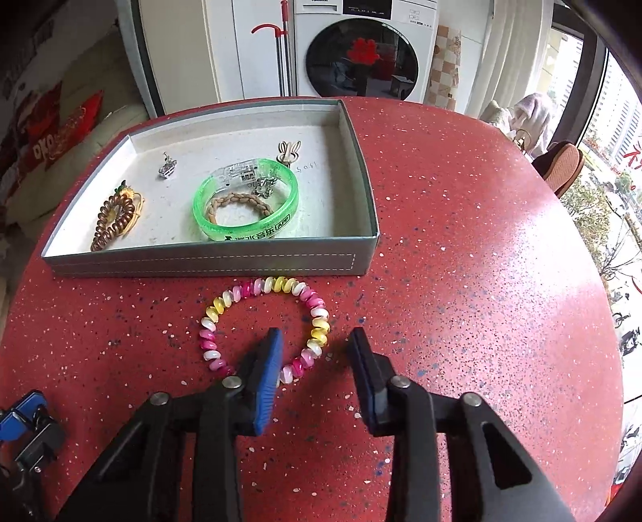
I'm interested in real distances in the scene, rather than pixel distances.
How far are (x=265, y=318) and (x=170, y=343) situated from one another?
0.205 ft

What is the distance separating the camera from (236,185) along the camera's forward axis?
179 mm

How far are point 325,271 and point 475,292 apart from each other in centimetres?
10.6

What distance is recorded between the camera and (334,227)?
16.6 centimetres

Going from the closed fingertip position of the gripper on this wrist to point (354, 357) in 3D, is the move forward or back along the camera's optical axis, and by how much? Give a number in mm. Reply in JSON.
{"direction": "back", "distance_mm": 29}

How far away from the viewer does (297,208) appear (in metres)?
0.17

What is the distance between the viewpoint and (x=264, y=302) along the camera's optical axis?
142mm

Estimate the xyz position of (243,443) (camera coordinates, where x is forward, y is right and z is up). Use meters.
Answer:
(0.101, -0.036, -0.086)

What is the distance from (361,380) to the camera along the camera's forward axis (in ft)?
0.27

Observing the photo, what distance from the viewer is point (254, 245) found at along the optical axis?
0.12 m

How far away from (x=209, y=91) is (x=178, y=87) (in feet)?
0.45

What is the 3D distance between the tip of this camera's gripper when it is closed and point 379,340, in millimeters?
35

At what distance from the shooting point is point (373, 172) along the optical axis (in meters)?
0.21

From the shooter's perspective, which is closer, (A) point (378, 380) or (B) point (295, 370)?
(A) point (378, 380)

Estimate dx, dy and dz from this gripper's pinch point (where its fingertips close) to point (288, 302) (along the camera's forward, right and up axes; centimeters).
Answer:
(1.2, -1.6, 2.0)

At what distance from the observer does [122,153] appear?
0.23 meters

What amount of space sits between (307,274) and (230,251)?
0.154 ft

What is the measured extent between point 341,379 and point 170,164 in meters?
0.25

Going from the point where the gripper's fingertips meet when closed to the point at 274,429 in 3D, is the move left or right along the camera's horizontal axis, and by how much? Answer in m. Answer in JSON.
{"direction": "left", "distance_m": 0.021}

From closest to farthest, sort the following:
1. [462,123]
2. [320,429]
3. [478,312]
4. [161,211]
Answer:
[320,429], [478,312], [161,211], [462,123]

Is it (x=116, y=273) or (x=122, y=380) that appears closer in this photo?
(x=122, y=380)

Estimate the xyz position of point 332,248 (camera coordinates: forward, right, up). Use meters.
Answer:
(0.125, 0.009, 0.013)

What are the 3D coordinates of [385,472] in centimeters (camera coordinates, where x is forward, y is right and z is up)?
(9.2, 3.6, -10.0)

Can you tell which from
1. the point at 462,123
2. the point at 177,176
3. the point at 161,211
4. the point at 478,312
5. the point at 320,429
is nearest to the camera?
the point at 320,429

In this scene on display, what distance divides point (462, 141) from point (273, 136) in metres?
0.25

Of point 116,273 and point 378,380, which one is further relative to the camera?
point 116,273

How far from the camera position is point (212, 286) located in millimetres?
147
